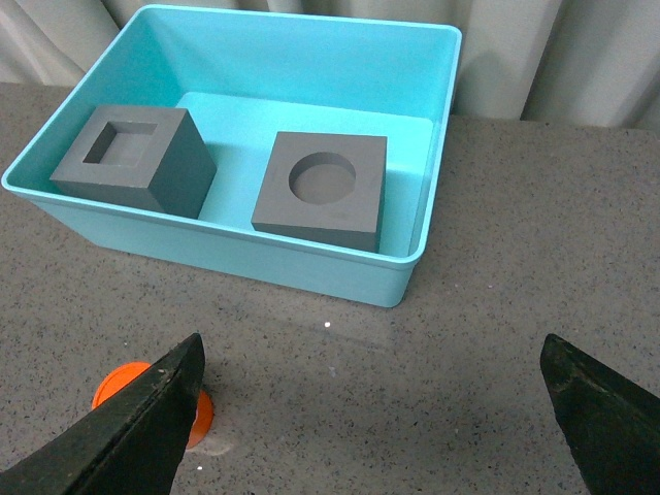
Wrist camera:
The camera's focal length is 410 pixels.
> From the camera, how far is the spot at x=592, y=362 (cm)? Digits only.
8.6
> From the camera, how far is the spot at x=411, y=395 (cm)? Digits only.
30.3
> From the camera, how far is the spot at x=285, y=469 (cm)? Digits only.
28.6
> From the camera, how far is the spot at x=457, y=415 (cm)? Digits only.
29.3
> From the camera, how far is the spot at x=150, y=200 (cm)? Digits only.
32.9
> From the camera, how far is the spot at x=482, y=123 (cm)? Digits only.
43.2
